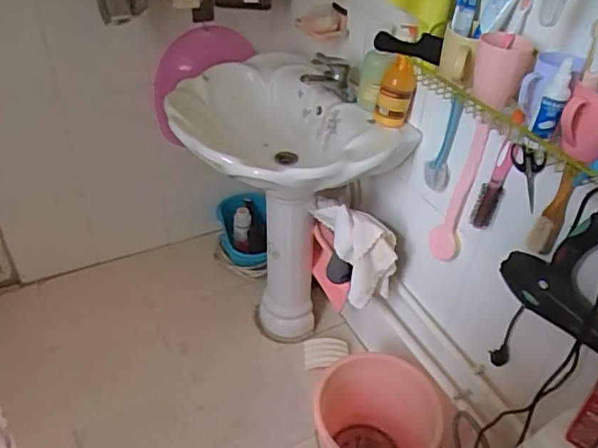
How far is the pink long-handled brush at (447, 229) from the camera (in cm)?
110.4
